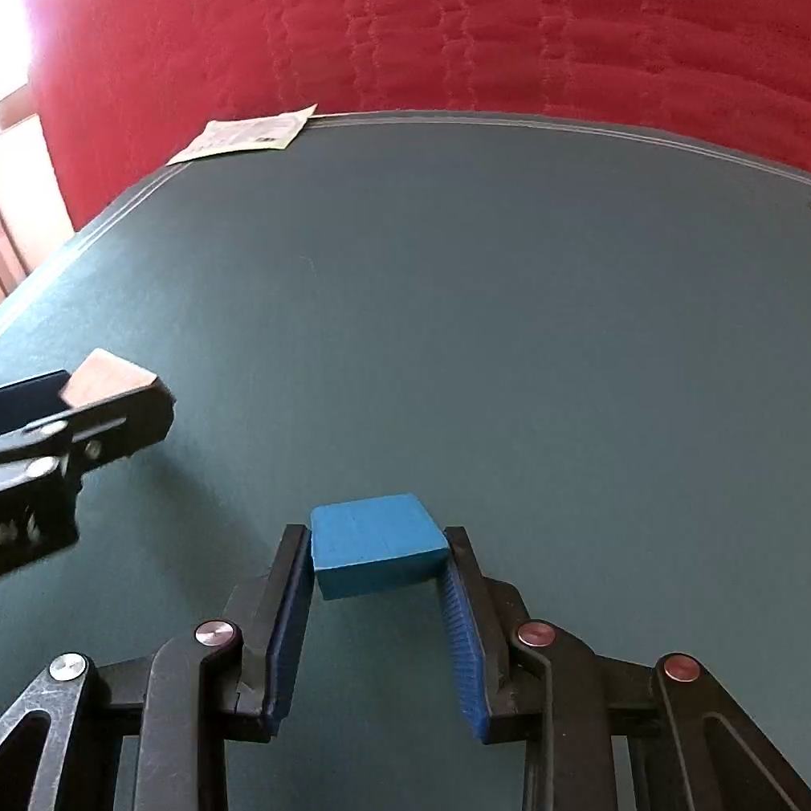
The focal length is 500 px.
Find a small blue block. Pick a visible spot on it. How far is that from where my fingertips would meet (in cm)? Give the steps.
Where the fingertips would meet: at (375, 547), depth ≈ 12.9 cm
Small blue block: at (376, 545), depth ≈ 10.6 cm
Forward = object depth − fingertip depth = 10.6 − 12.9 = -2.3 cm
Right of the fingertips ≈ 0.0 cm
Down from the fingertips ≈ -0.7 cm
Straight-line distance = √(forward² + right² + down²) = √((-2.3)² + 0.0² + (-0.7)²) = 2.4 cm
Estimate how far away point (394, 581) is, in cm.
10.5
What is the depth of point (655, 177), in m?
0.29
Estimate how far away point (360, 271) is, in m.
0.25
